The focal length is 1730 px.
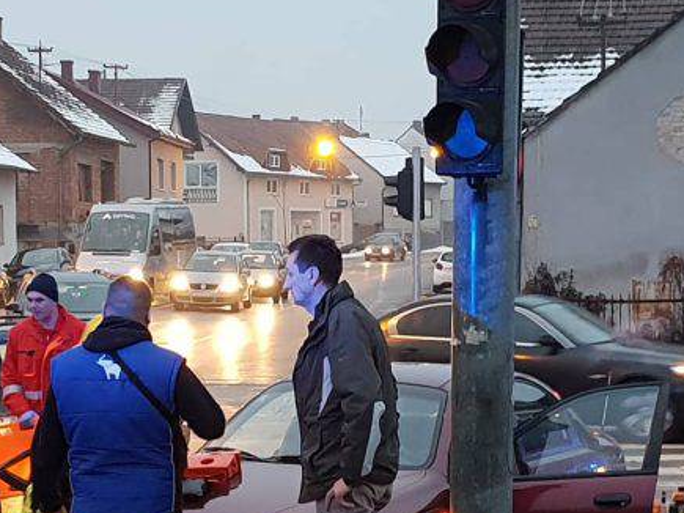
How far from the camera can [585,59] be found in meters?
39.3

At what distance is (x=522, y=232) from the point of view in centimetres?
3249

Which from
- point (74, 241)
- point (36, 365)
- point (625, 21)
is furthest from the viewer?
point (74, 241)

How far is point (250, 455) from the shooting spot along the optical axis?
9.30 m

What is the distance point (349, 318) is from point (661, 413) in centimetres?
343

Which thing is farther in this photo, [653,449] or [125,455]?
[653,449]

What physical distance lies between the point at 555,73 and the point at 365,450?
32897 millimetres

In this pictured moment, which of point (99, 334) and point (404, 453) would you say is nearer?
point (99, 334)

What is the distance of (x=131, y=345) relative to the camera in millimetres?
6627

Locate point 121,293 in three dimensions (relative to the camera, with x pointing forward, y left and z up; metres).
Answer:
(6.78, 0.86, -0.14)

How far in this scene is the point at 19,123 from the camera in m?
70.1

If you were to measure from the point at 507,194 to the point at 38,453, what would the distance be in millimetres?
2114

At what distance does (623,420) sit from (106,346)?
148 inches

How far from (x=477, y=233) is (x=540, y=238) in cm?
2574

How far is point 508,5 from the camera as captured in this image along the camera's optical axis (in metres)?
6.85

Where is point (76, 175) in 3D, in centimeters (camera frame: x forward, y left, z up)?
(7064, 1080, 328)

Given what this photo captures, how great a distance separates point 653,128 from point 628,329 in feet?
12.9

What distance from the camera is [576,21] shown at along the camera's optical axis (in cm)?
4013

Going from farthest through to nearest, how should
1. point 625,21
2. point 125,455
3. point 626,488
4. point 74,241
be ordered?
1. point 74,241
2. point 625,21
3. point 626,488
4. point 125,455

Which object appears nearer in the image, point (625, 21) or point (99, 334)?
point (99, 334)

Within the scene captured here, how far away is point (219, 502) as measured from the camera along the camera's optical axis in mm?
8388

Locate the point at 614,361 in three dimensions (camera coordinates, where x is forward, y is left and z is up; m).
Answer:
(18.35, -2.87, -1.10)

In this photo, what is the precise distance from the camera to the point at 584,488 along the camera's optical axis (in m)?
9.04
